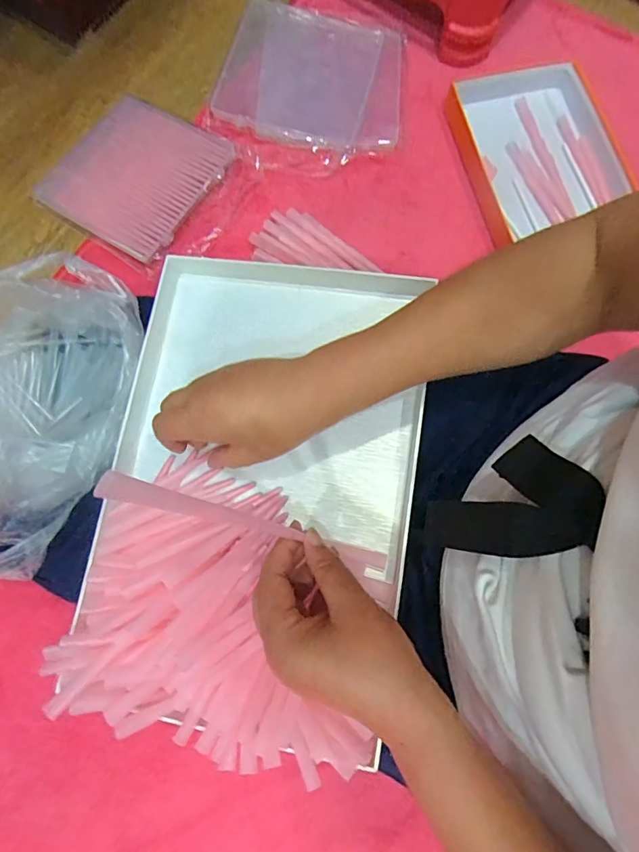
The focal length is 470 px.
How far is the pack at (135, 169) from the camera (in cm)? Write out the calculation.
Edges: (181, 119), (91, 234)
Physical size: about 19.8 cm
Size in pixels = sqrt((181 - 91)^2 + (234 - 119)^2) = 146 px
Distance = focal length * physical size / size in pixels = 470 * 19.8 / 146 = 63.7 cm
